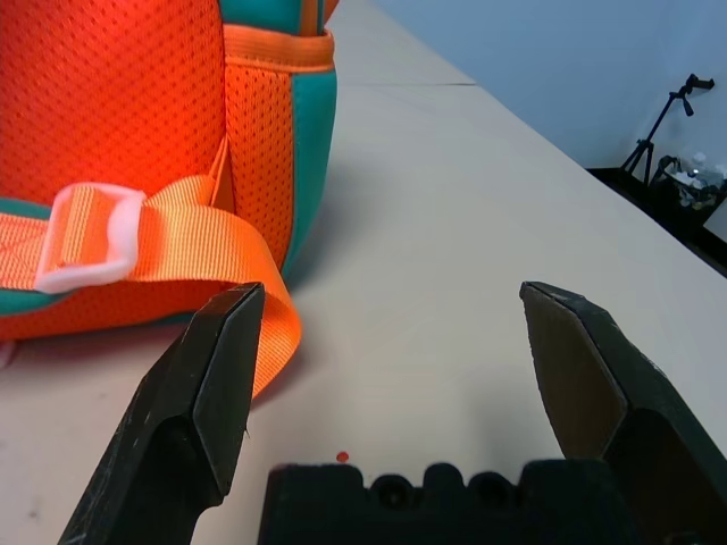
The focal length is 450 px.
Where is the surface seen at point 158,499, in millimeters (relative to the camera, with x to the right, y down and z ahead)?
(-30, 35, 68)

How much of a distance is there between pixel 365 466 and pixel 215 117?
0.406 ft

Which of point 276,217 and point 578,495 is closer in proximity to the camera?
point 578,495

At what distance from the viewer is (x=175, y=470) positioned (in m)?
0.07

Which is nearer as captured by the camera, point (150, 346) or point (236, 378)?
point (236, 378)

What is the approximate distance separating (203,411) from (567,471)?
5.8cm

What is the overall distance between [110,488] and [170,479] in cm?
1.3

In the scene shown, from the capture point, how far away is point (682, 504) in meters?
0.07

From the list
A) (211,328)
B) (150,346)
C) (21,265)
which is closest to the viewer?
(211,328)

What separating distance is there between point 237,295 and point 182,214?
0.152ft

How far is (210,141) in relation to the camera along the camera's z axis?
146 mm

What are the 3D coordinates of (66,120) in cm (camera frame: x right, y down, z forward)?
(-8.6, -4.5, 13.1)

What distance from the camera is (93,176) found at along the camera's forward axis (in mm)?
141

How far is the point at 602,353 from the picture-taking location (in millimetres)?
86

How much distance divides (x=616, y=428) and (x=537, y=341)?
0.04 metres

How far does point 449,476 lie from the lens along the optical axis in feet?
0.22

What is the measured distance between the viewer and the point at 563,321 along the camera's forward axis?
10.2 cm

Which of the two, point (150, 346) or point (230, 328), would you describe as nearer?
point (230, 328)

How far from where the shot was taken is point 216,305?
100 millimetres

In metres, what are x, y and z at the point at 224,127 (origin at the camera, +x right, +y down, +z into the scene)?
(-0.044, -0.048, 0.147)

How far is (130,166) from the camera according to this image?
14.2 cm

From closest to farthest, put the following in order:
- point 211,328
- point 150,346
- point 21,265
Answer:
point 211,328
point 21,265
point 150,346

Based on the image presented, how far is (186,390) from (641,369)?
8.2 centimetres
